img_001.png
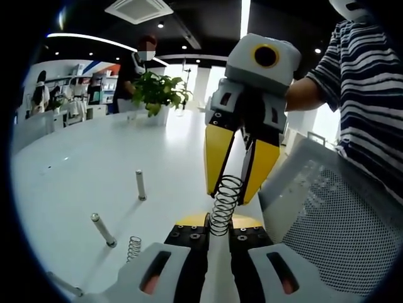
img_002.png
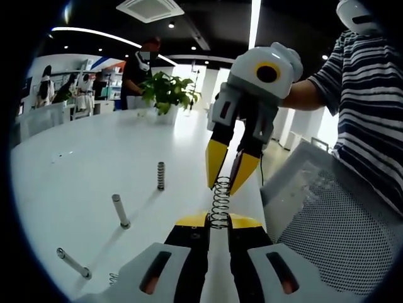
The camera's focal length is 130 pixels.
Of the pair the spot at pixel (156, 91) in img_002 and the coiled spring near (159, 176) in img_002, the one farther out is the spot at pixel (156, 91) in img_002.
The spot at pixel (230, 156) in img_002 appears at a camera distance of 0.496 metres.
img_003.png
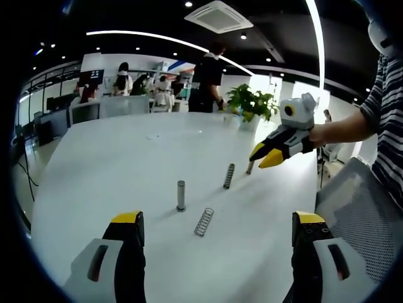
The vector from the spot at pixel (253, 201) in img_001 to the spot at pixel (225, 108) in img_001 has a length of 0.216 metres.
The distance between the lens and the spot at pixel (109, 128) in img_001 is 0.566 metres.
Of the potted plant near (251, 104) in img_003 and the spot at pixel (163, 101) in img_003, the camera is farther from the spot at pixel (163, 101) in img_003.
